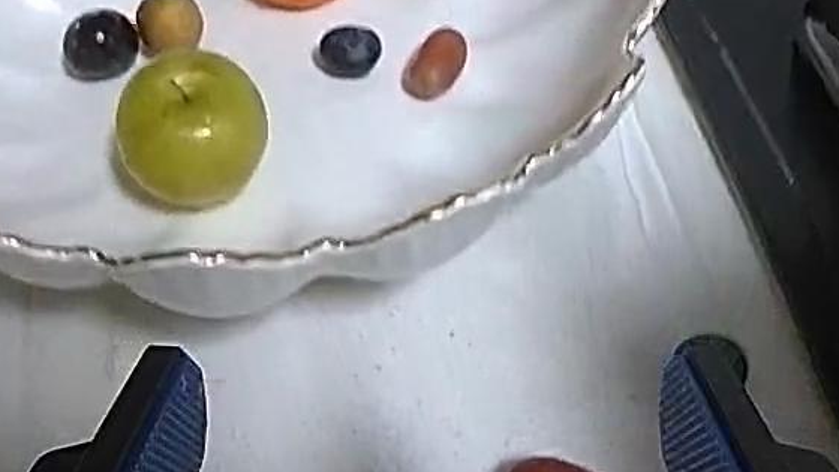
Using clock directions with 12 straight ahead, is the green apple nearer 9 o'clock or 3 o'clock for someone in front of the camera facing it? 3 o'clock
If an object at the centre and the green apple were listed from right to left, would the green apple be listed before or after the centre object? after
